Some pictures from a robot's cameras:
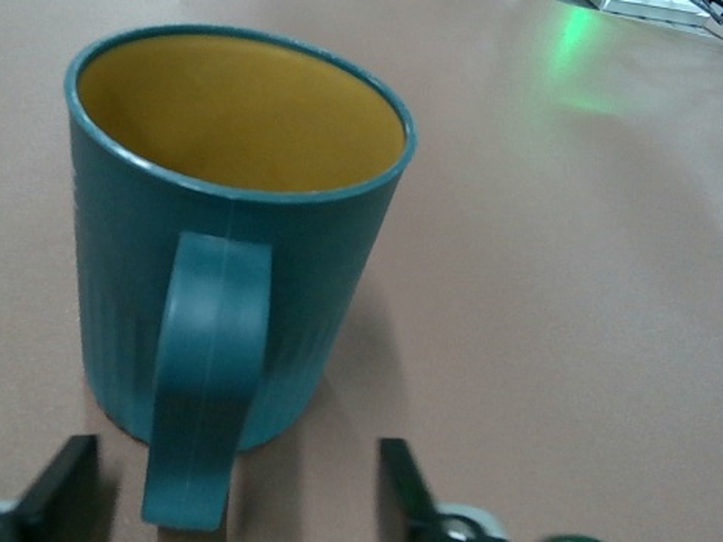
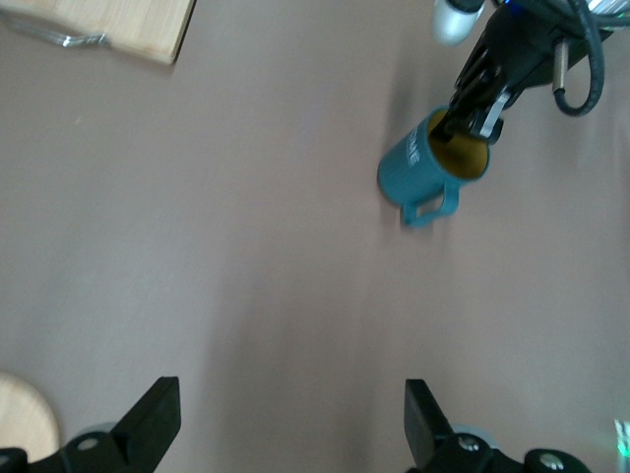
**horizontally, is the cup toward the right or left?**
Right

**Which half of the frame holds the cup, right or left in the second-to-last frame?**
Left

